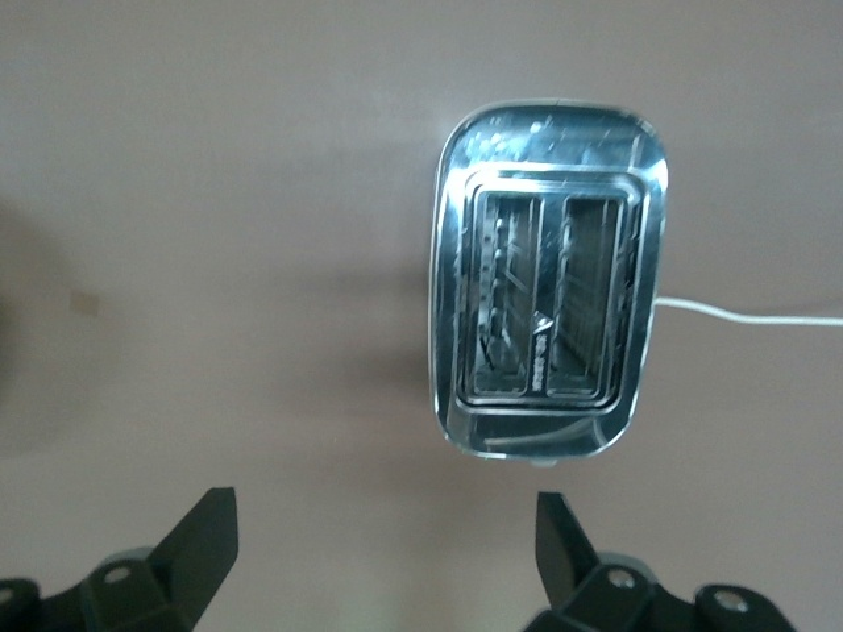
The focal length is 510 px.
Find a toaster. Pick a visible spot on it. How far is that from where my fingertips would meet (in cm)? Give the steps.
Where the fingertips would meet: pixel (391, 503), depth ≈ 16.4 cm
Toaster: pixel (547, 283), depth ≈ 34.9 cm
Forward = object depth − fingertip depth = 34.9 − 16.4 = 18.5 cm
Right of the fingertips ≈ 9.5 cm
Down from the fingertips ≈ -8.3 cm
Total distance = √(forward² + right² + down²) = √(18.5² + 9.5² + (-8.3)²) = 22.4 cm
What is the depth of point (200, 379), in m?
0.554
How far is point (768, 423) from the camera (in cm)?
56.4
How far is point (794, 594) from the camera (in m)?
0.616
